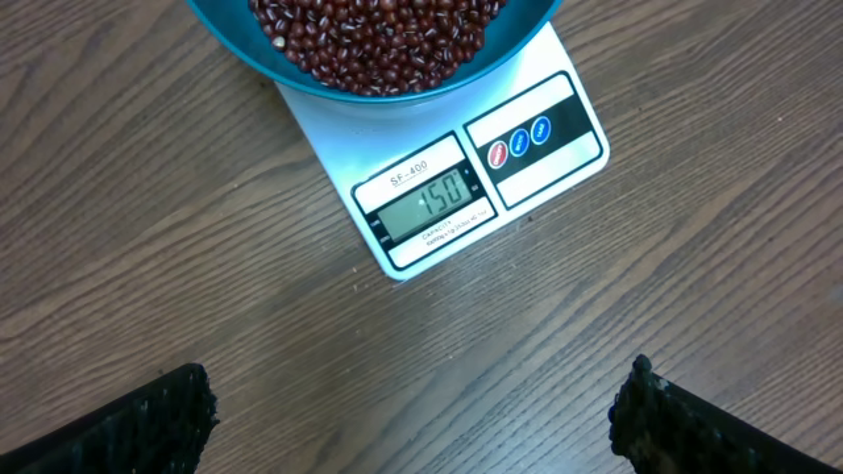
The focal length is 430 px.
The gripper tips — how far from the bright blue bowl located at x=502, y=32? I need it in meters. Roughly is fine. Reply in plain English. Measured from the fingertips, the bright blue bowl is 0.18 m away.
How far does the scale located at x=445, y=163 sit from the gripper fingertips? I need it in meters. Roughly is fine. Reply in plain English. Straight-line range from the fingertips to the scale: 0.17 m.
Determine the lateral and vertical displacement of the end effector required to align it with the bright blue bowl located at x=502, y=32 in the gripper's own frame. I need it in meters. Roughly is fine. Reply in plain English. The sideways and vertical offset from the gripper's axis to the bright blue bowl located at x=502, y=32 is 0.04 m right and 0.07 m up.
